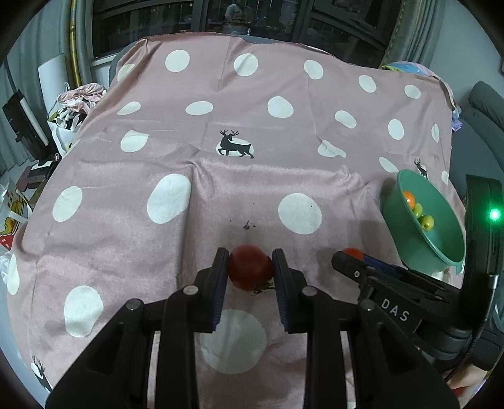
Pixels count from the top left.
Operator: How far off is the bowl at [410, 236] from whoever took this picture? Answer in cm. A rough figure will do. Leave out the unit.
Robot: 20
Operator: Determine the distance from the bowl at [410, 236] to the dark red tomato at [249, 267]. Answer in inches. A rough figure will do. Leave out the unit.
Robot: 10
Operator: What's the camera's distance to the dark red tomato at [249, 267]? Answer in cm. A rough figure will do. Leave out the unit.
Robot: 11
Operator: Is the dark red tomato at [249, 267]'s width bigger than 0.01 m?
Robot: yes
